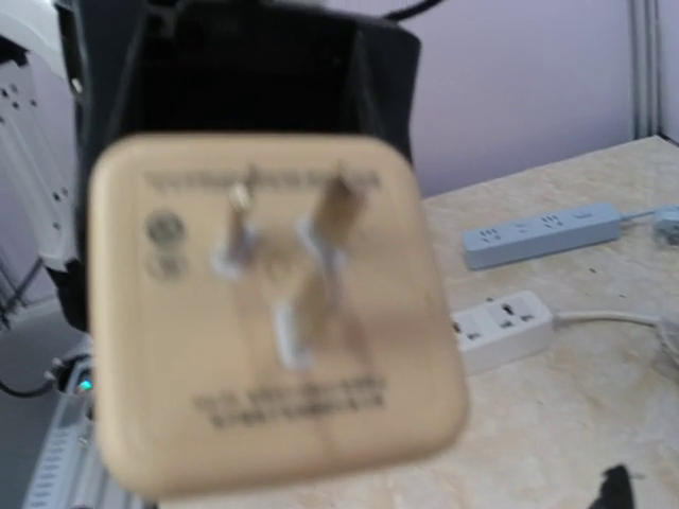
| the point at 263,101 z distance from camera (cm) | 16.2 |
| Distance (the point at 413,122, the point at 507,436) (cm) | 47.2 |
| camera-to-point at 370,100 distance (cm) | 13.6 |
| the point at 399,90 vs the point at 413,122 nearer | point at 399,90 |
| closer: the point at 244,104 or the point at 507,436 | point at 244,104 |
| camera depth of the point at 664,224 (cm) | 51.1 |
